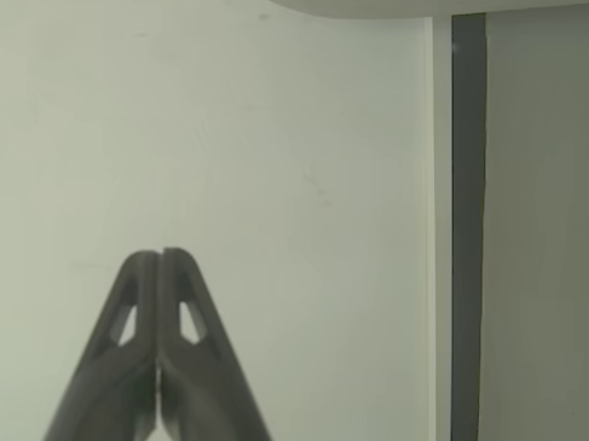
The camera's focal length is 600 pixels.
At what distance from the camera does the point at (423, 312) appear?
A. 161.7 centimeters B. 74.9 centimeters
B. 74.9 centimeters
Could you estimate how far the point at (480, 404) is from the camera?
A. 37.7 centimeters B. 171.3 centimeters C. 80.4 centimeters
C. 80.4 centimeters
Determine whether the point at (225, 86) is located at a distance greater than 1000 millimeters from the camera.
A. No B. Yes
A. No
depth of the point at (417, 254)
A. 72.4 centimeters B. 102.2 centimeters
A. 72.4 centimeters
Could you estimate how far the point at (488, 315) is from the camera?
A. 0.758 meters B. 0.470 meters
A. 0.758 meters
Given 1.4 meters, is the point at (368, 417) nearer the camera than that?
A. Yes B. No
A. Yes
